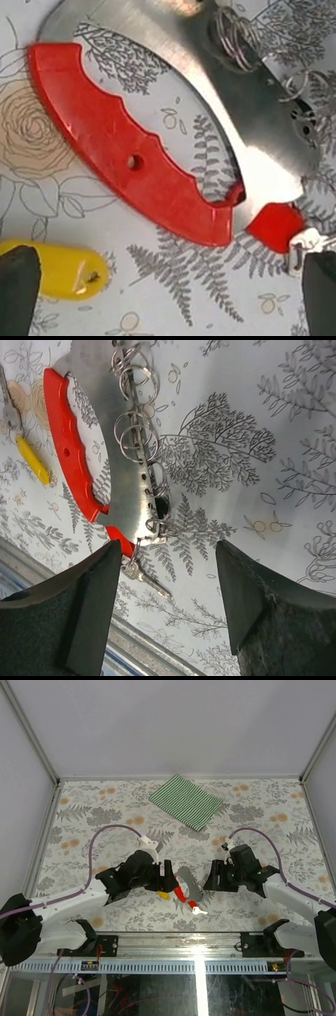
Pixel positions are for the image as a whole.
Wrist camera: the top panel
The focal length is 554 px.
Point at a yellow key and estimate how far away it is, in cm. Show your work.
Location: (53, 268)
Edges: (42, 296), (49, 244)
Span in the image = √((49 - 42)² + (296 - 244)²) = 52 px
Actual span ≈ 2.1 cm
Distance = focal length · actual span / span in the image = 554 · 2.1 / 52 = 22.4 cm
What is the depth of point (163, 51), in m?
0.229
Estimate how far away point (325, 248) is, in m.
0.284
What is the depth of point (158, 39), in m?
0.227
